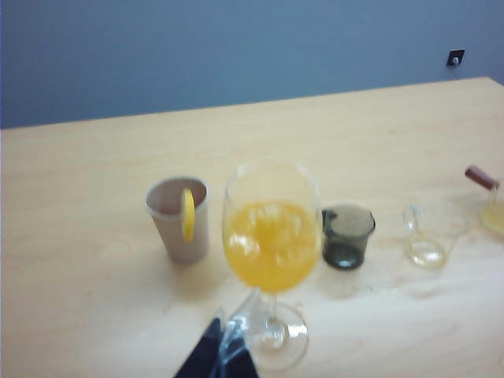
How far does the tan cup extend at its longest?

Approximately 10.8 cm.

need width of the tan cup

Approximately 6.2 cm.

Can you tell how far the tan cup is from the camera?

Approximately 37.9 cm.

